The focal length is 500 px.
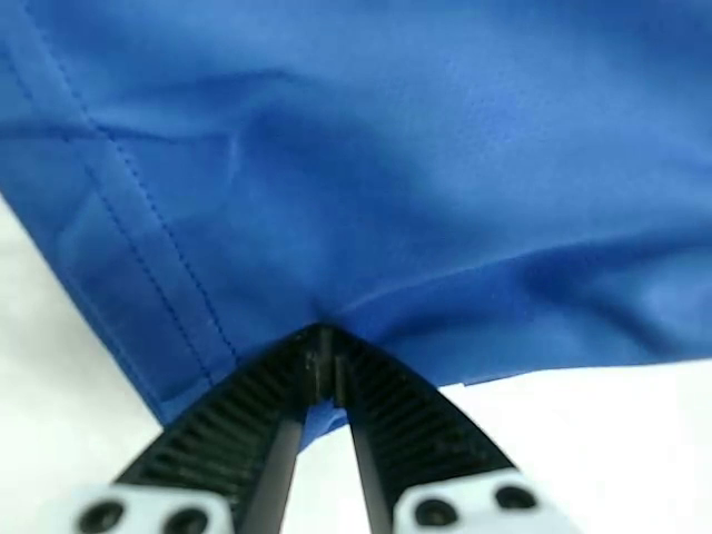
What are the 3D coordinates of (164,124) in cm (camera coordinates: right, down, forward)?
(-3.8, -2.9, 10.1)

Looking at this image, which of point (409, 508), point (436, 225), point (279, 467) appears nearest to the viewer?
point (409, 508)

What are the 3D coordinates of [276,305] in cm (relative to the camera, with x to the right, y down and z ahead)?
(-1.9, 0.9, 12.0)

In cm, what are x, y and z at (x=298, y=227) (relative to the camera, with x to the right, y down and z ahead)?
(-1.3, -0.9, 11.3)

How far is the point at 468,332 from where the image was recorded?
0.126 m

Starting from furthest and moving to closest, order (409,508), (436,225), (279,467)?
(436,225) > (279,467) > (409,508)

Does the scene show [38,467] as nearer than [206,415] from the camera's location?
No

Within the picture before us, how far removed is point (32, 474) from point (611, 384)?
15.4cm

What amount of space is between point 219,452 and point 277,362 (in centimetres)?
2.6

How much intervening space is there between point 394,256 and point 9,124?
0.082m

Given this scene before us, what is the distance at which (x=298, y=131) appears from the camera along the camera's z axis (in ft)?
0.341

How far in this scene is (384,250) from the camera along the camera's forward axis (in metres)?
0.116

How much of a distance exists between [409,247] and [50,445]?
10.6 centimetres

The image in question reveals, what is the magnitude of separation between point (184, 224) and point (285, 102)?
3.4 centimetres

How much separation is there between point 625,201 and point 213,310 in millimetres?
99

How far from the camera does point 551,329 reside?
12.7 centimetres

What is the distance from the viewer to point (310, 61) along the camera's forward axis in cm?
9.7

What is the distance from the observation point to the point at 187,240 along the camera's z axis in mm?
111

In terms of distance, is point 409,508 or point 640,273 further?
point 640,273

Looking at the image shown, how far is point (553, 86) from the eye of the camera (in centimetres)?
10.4

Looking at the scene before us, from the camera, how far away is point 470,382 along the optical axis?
12.8 centimetres

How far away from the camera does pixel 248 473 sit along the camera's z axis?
82 millimetres
